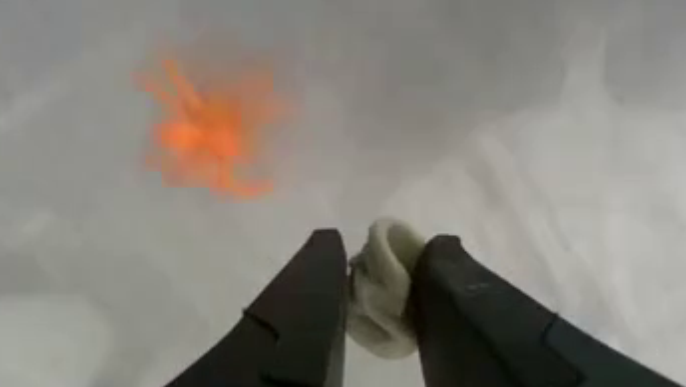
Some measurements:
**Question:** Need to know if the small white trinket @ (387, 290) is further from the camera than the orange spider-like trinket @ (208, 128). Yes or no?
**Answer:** no

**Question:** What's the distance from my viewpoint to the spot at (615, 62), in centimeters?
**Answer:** 11.5 centimeters

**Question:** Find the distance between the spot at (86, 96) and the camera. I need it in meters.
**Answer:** 0.134 meters

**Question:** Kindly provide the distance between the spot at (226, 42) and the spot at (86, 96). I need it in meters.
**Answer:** 0.034 meters

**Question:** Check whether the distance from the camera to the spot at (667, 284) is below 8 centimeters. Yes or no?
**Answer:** no

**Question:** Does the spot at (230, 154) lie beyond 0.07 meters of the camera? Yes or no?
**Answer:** yes

